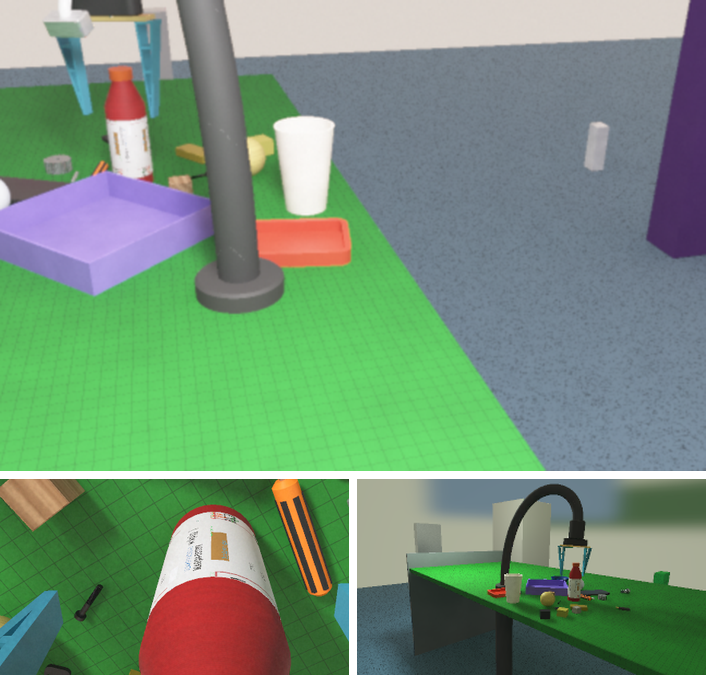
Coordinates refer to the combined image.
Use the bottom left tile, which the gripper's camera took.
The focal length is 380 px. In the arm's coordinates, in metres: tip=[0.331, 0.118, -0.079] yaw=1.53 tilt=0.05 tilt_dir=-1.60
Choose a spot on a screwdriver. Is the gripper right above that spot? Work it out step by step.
Screwdriver: pixel (298, 524)
Going straight down, the gripper lands at: (199, 593)
Error right in the picture ~ 0.052 m
Error up in the picture ~ -0.001 m
Picture right, in the arm's axes = (cos(yaw), sin(yaw)) = (cos(1.53), sin(1.53)) = (0.041, 0.999)
Picture up, in the arm's axes = (-sin(yaw), cos(yaw)) = (-0.999, 0.041)
Move = error right * picture right + error up * picture up = 0.052 * (0.041, 0.999) + (-0.001) * (-0.999, 0.041) = (0.003, 0.052) m
New position = tip + move = (0.331, 0.118) + (0.003, 0.052) = (0.334, 0.170) m
Length of the move = sqrt(0.003**2 + 0.052**2) = 0.052 m
Lined up (within 0.02 m)? 0.052 >= 0.02, so no
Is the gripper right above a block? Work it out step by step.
Block: pixel (40, 490)
Going straight down, the gripper lands at: (199, 593)
Error right in the picture ~ -0.083 m
Error up in the picture ~ 0.024 m
Picture right, in the arm's axes = (cos(yaw), sin(yaw)) = (cos(1.53), sin(1.53)) = (0.041, 0.999)
Picture up, in the arm's axes = (-sin(yaw), cos(yaw)) = (-0.999, 0.041)
Move = error right * picture right + error up * picture up = -0.083 * (0.041, 0.999) + 0.024 * (-0.999, 0.041) = (-0.027, -0.082) m
New position = tip + move = (0.331, 0.118) + (-0.027, -0.082) = (0.304, 0.036) m
Length of the move = sqrt((-0.027)**2 + (-0.082)**2) = 0.086 m
Lined up (within 0.02 m)? 0.086 >= 0.02, so no
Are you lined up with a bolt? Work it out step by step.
Bolt: pixel (87, 605)
Going straight down, the gripper lands at: (199, 593)
Error right in the picture ~ -0.076 m
Error up in the picture ~ -0.057 m
Picture right, in the arm's axes = (cos(yaw), sin(yaw)) = (cos(1.53), sin(1.53)) = (0.041, 0.999)
Picture up, in the arm's axes = (-sin(yaw), cos(yaw)) = (-0.999, 0.041)
Move = error right * picture right + error up * picture up = -0.076 * (0.041, 0.999) + (-0.057) * (-0.999, 0.041) = (0.054, -0.078) m
New position = tip + move = (0.331, 0.118) + (0.054, -0.078) = (0.385, 0.040) m
Length of the move = sqrt(0.054**2 + (-0.078)**2) = 0.095 m
Lined up (within 0.02 m)? 0.095 >= 0.02, so no
